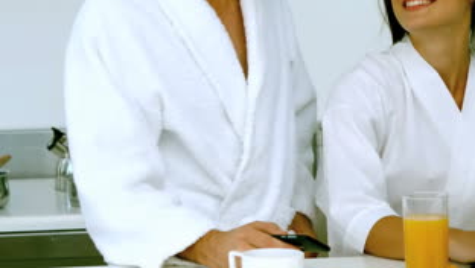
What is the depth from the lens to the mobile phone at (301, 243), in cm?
270.6
